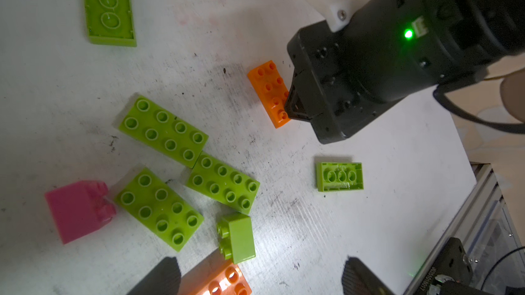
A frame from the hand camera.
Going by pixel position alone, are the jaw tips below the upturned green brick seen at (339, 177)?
yes
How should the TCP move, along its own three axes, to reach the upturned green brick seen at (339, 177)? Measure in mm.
right by 94 / down by 49 / forward by 144
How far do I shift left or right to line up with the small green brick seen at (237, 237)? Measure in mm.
left by 19
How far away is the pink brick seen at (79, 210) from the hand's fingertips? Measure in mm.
118
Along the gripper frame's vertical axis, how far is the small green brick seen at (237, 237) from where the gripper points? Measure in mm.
down by 43
